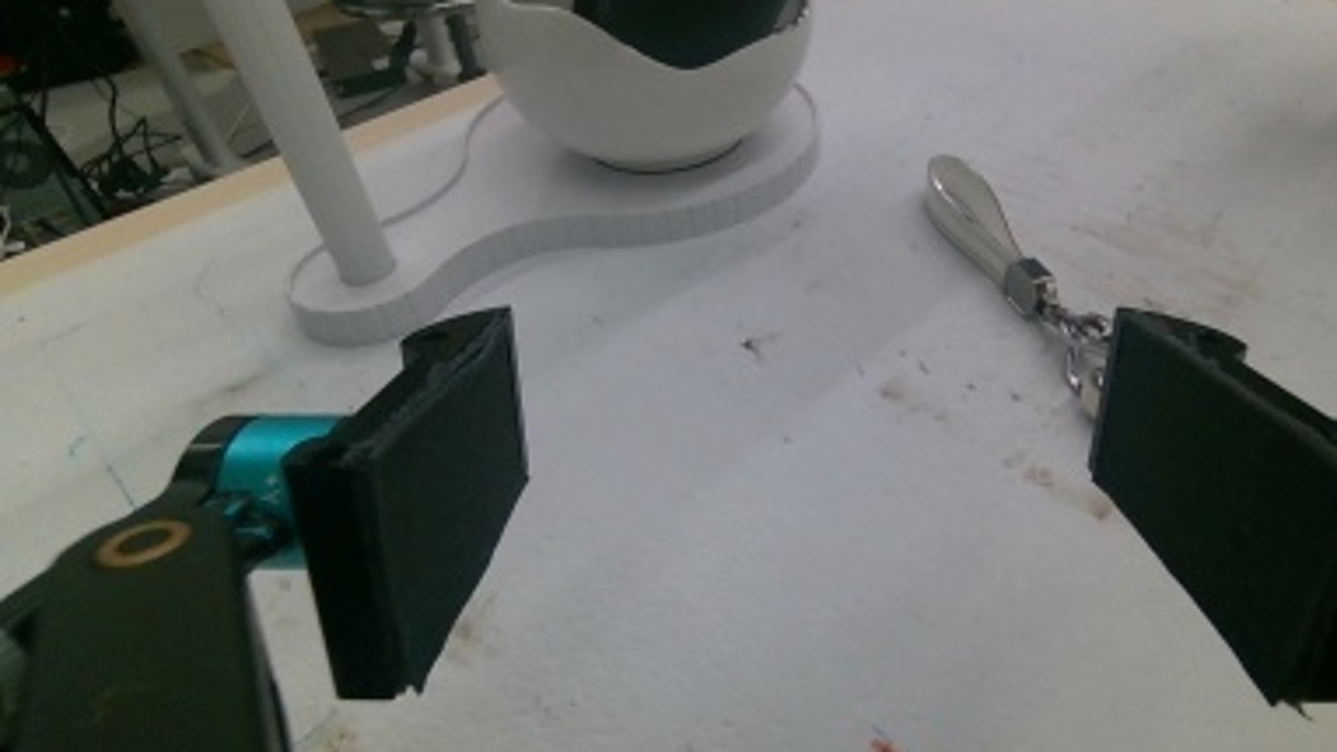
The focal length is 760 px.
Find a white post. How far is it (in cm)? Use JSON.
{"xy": [348, 236], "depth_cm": 26.5}
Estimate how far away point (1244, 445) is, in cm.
7.8
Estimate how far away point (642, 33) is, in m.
0.261
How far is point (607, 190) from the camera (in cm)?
31.4
